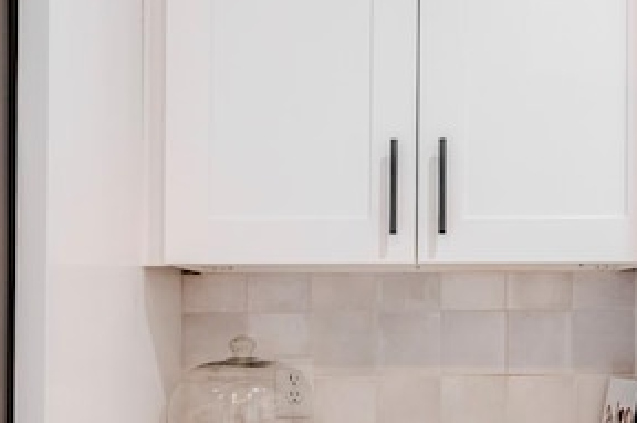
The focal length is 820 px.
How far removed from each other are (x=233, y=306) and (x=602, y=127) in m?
0.81

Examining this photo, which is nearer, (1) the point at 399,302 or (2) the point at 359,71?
(2) the point at 359,71

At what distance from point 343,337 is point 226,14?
660 millimetres

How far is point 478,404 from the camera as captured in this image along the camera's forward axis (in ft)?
5.32

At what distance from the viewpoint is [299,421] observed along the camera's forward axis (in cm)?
160

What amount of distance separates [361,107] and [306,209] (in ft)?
0.64

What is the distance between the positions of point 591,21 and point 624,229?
1.16ft

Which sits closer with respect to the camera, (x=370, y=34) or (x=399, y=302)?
(x=370, y=34)

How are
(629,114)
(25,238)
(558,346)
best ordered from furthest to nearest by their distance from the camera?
(558,346) → (629,114) → (25,238)

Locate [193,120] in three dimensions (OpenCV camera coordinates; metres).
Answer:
(-0.21, -0.15, 1.44)

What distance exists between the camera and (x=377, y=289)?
1677 mm

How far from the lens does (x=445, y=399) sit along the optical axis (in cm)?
163

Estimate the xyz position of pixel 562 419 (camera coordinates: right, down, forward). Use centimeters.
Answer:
(50, 42, 160)

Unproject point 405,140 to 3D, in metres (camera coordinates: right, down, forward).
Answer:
(0.15, -0.12, 1.39)

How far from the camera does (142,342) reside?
1.44m

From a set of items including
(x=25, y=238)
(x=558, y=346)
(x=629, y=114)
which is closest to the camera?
(x=25, y=238)

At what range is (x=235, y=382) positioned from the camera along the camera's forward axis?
5.14 ft

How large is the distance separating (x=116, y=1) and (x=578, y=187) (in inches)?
31.1

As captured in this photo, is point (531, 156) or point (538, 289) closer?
point (531, 156)

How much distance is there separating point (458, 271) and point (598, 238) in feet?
1.16

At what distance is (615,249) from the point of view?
133 cm

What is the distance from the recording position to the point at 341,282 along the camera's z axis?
1.69 meters

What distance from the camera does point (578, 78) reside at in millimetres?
1365
